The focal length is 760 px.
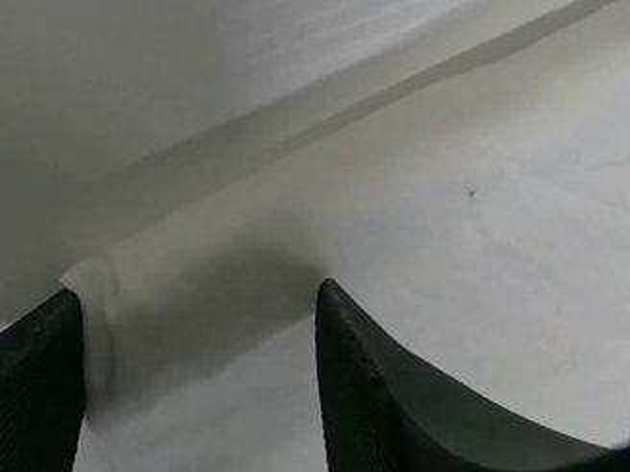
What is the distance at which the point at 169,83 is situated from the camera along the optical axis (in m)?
0.13

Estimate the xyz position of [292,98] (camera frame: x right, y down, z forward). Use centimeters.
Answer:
(-0.4, -2.6, 14.5)

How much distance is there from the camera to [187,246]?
14.7cm

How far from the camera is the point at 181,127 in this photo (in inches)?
5.44

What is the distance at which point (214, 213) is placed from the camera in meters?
0.15

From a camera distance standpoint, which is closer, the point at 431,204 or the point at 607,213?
the point at 431,204

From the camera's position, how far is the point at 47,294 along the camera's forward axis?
0.464ft

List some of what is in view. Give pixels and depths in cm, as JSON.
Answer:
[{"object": "cloth", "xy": [538, 238], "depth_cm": 18.4}]

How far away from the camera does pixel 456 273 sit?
180 mm

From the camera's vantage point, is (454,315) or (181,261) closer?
(181,261)

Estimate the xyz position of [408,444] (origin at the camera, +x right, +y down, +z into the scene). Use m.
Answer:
(0.009, 0.020, 0.076)

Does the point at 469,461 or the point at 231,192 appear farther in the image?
the point at 231,192

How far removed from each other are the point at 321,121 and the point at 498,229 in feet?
0.18

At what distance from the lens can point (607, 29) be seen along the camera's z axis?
6.51 inches

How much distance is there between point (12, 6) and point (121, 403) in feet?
0.27

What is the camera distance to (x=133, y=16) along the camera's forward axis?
12.6 centimetres

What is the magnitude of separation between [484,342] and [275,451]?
59 millimetres
